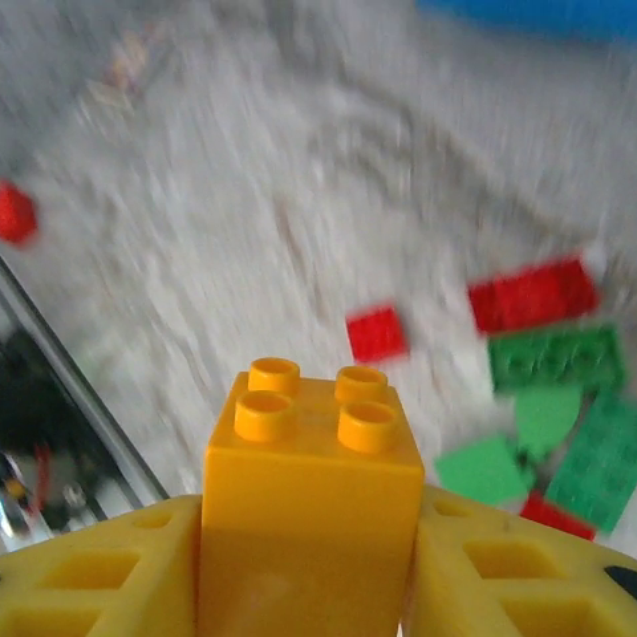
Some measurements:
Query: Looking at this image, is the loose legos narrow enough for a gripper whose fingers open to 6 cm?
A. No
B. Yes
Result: B. Yes
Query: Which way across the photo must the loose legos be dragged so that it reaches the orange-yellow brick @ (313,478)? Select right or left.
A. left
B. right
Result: A. left
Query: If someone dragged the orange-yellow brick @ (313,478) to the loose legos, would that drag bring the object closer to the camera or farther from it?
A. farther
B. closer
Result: A. farther
